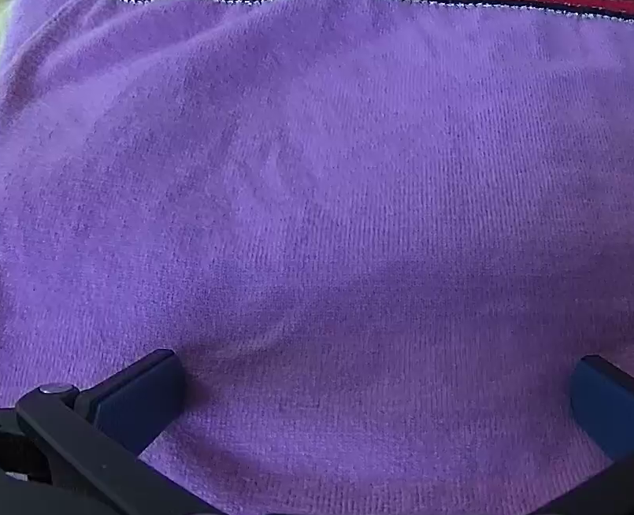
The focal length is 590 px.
Which has the lower depth value, the surface at (600, 301) or the surface at (513, 120)? Answer: The surface at (600, 301).
depth from camera for the surface at (494, 498)
In centimeters, please. Answer: 12.7 cm.
Along the viewing direction, how far away is the surface at (502, 427) (centimeters)? Answer: 13.6 cm.
I'd like the distance from the camera to the surface at (237, 98). In centimeters, please. Answer: 19.1 cm.
